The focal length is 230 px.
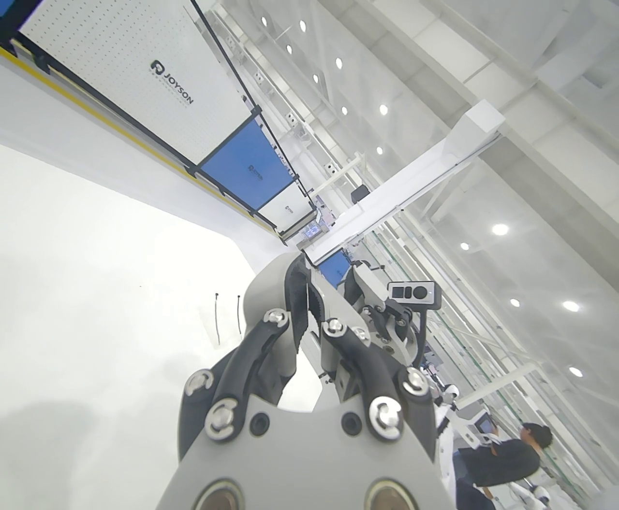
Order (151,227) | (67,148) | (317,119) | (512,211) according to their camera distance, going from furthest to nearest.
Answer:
(317,119)
(512,211)
(67,148)
(151,227)

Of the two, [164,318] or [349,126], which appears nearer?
[164,318]

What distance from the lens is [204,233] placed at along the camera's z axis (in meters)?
0.613

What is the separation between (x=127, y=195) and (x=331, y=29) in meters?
4.414

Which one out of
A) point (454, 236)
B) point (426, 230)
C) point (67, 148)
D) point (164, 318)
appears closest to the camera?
point (164, 318)

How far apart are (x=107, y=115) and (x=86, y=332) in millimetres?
2032

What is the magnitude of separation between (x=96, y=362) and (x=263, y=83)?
21.100ft

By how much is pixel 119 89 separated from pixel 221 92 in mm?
686

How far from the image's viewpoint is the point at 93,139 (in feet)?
4.028

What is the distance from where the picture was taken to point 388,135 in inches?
152.70

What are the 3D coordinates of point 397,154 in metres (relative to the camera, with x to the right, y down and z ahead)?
(1.672, -2.099, 3.947)

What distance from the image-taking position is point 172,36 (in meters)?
1.316

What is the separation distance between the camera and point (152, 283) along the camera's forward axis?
1.191 feet

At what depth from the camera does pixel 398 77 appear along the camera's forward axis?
3.011 meters

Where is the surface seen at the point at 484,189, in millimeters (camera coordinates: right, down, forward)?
(2411, -1083, 2901)

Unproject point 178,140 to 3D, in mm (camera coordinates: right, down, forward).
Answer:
(-1087, -1113, 1858)

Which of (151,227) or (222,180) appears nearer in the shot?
(151,227)

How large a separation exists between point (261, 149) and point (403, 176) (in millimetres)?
1901

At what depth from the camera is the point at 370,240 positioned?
5358 mm

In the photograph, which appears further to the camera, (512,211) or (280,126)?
(280,126)

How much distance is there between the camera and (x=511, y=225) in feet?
9.285

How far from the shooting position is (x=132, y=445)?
8.54 inches

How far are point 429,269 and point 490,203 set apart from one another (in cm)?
222.0
